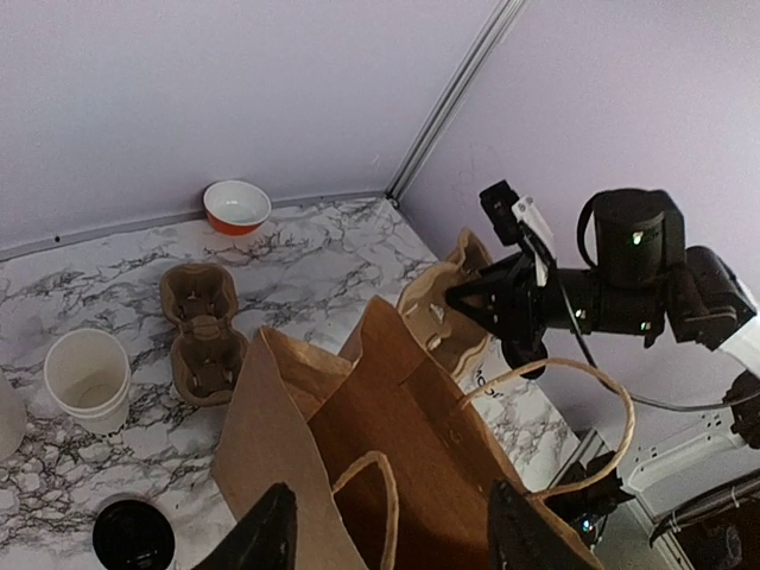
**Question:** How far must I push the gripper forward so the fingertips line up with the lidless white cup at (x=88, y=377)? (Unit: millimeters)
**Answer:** 220

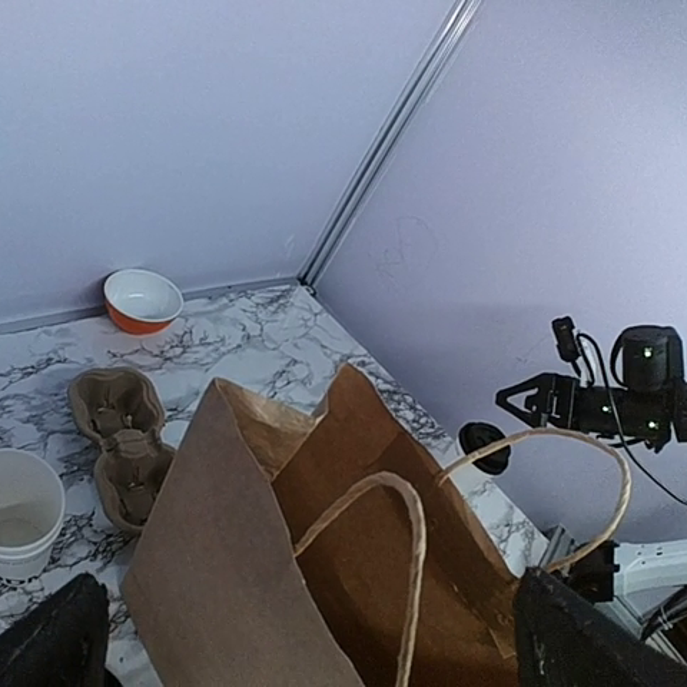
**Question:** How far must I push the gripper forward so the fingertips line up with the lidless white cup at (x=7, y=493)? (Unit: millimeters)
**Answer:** 205

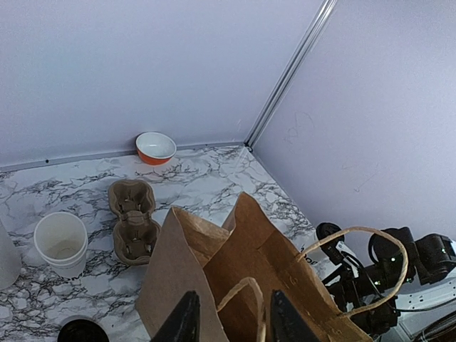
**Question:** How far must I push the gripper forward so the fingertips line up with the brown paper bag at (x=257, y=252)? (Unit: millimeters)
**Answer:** 118

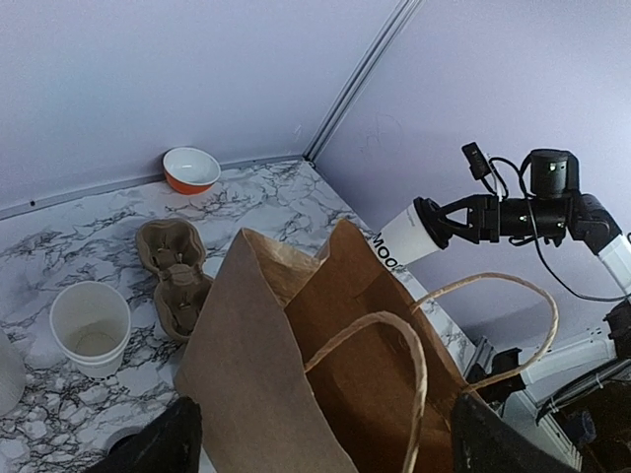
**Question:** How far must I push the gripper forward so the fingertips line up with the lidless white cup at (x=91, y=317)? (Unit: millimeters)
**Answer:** 195

